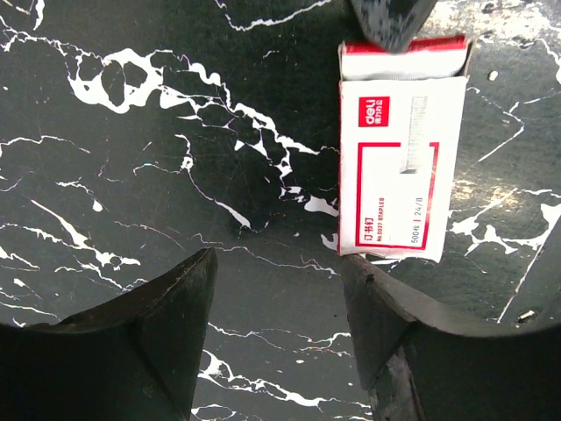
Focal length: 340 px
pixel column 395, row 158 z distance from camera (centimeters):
12
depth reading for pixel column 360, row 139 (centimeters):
12
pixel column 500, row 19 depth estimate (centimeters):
10
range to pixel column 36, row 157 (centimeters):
16
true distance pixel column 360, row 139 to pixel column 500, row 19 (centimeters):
5
